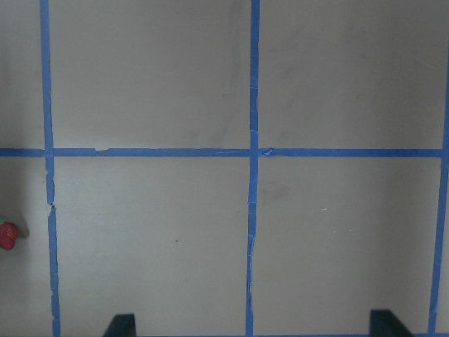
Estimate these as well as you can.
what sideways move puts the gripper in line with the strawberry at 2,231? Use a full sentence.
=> To be in line with the strawberry at 2,231, the fingertips should slide 0.263m left.
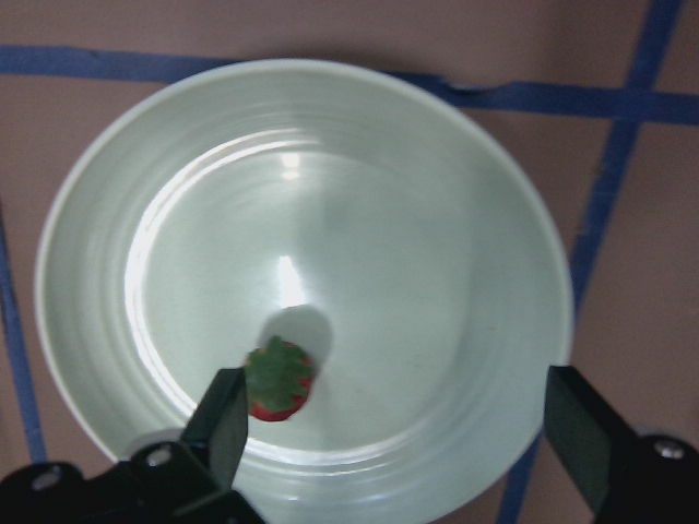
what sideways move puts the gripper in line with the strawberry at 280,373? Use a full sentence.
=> To be in line with the strawberry at 280,373, the fingertips should slide 0.044m left.
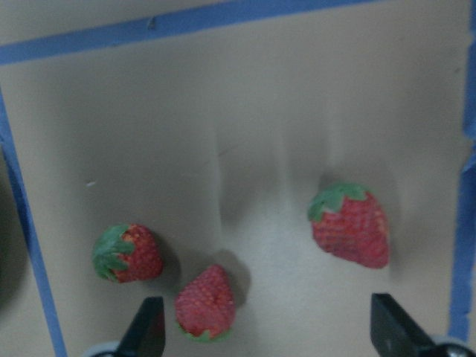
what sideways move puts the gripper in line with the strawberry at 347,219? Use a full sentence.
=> To be in line with the strawberry at 347,219, the fingertips should slide 0.031m right.
